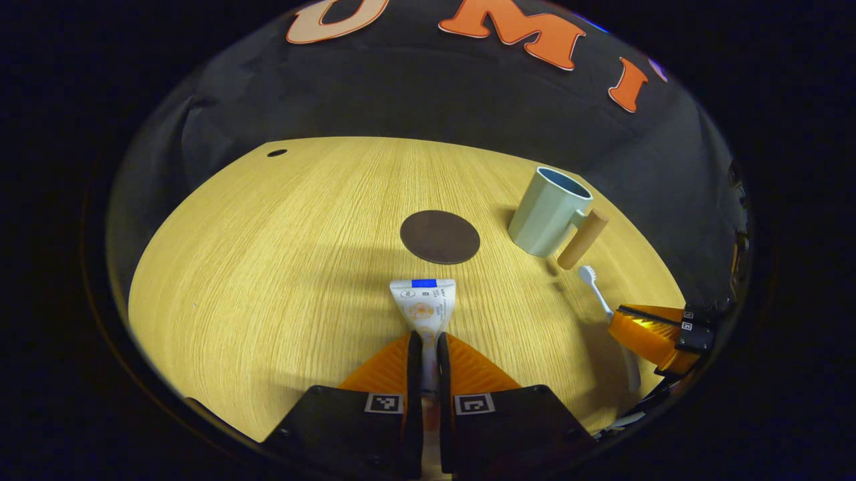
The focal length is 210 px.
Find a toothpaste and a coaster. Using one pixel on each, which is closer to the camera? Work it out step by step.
Toothpaste: at (424, 306), depth ≈ 13.3 cm
Coaster: at (440, 236), depth ≈ 23.1 cm
Comparison: 13.3 < 23.1
Closer to the camera: toothpaste
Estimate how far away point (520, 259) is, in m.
0.230
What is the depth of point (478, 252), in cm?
22.6
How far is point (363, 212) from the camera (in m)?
0.246
